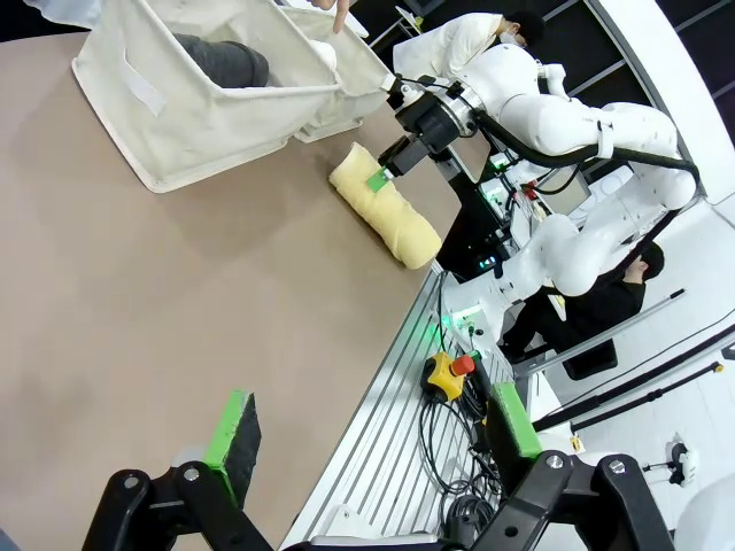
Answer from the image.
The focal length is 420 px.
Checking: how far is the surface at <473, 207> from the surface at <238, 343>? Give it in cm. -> 171.9 cm
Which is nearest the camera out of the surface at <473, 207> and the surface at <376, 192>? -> the surface at <376, 192>
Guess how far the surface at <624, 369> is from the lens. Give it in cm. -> 257.1 cm
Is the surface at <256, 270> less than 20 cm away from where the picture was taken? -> no
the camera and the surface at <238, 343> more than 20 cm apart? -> yes
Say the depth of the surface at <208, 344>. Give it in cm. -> 35.3 cm
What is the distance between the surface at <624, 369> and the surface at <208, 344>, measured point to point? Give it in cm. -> 303.6 cm
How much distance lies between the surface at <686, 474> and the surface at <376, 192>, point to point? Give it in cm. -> 129.6 cm
